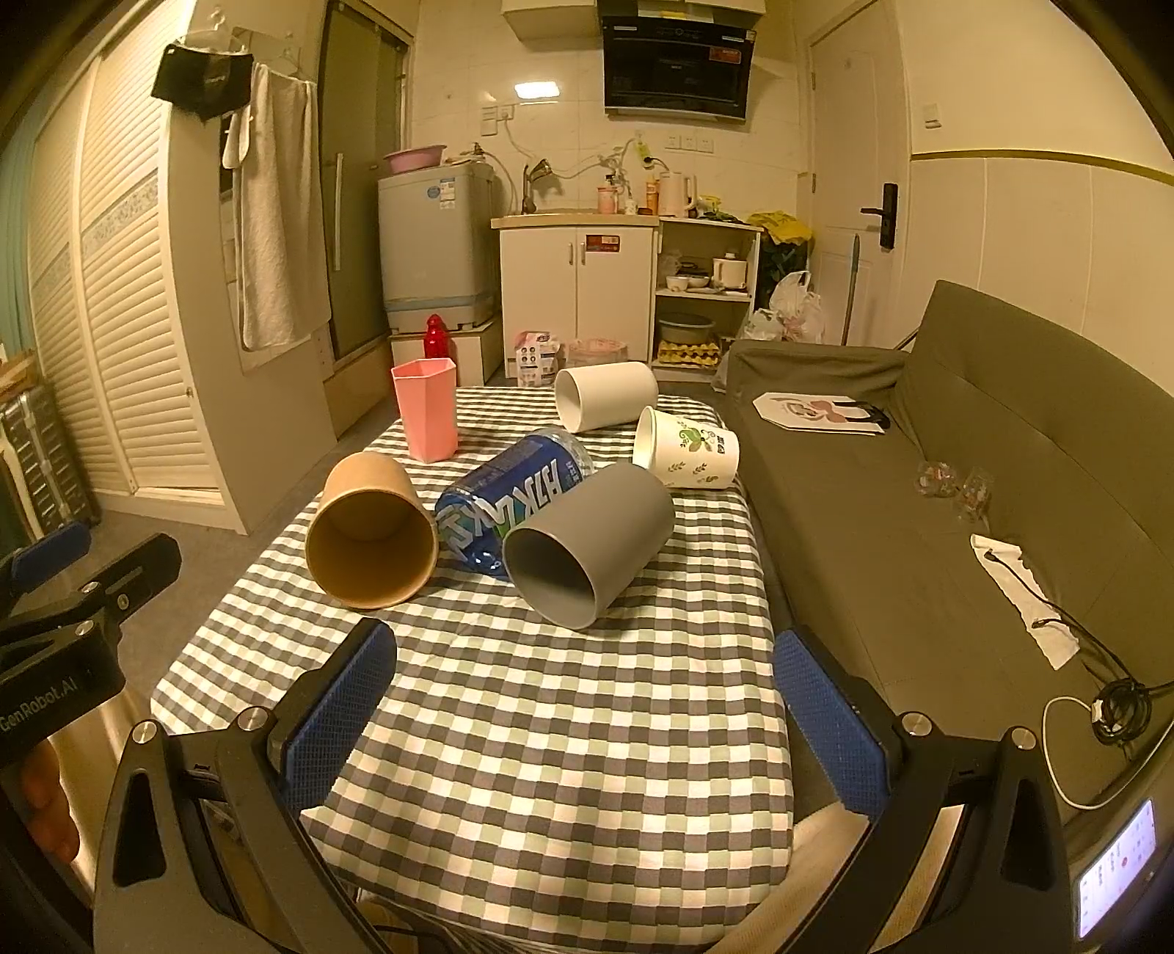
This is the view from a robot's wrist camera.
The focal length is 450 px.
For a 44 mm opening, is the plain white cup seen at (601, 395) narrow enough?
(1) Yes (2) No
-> 2
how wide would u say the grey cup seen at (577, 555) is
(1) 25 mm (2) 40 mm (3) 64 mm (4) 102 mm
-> 3
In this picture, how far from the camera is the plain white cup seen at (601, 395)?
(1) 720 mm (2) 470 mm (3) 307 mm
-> 2
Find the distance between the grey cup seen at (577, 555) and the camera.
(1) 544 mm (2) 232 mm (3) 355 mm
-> 2
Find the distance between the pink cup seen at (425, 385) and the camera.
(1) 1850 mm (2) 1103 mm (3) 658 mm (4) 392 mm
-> 4
